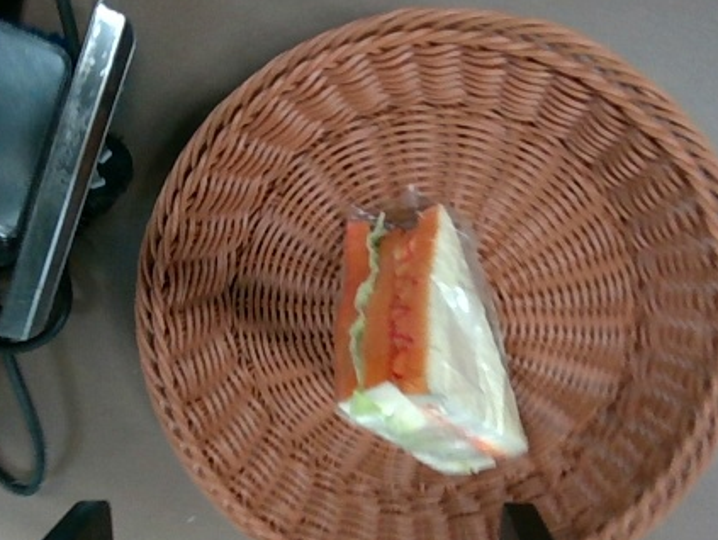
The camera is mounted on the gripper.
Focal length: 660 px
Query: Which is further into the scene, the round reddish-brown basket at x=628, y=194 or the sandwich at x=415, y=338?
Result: The round reddish-brown basket, by depth.
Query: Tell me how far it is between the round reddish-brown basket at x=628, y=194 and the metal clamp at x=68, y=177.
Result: The distance is about 25.9 centimeters.
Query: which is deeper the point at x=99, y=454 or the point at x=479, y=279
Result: The point at x=99, y=454 is farther.
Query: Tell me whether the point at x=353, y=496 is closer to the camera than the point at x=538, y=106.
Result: No
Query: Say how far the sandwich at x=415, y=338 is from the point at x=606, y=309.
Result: Around 14.2 centimeters.
